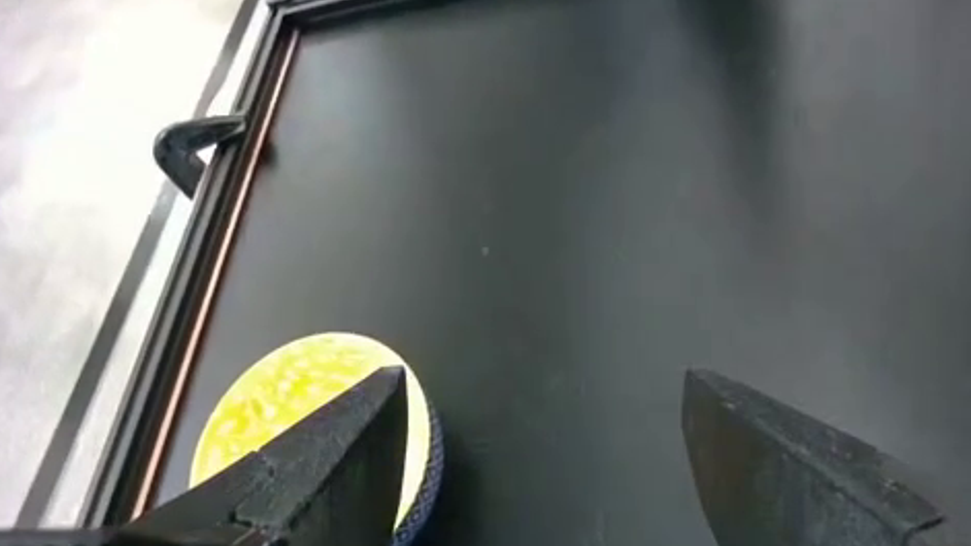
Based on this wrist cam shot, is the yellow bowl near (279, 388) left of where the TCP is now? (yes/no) Yes
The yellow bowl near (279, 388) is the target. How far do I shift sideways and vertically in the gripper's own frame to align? 11.7 cm to the left, then 11.4 cm down
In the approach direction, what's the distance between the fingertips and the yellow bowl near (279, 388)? 20.6 cm
